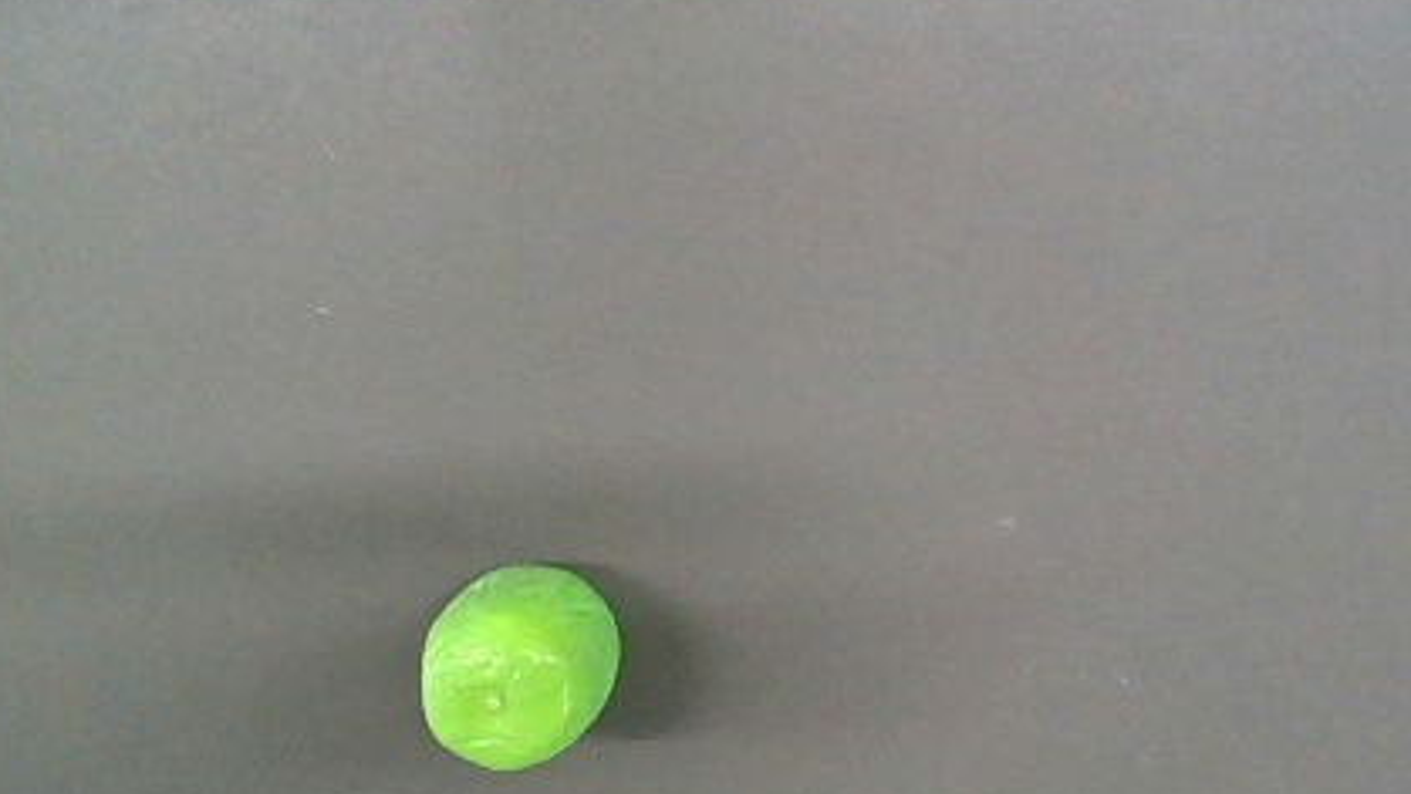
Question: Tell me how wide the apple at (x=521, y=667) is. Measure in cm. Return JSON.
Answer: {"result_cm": 8.5}

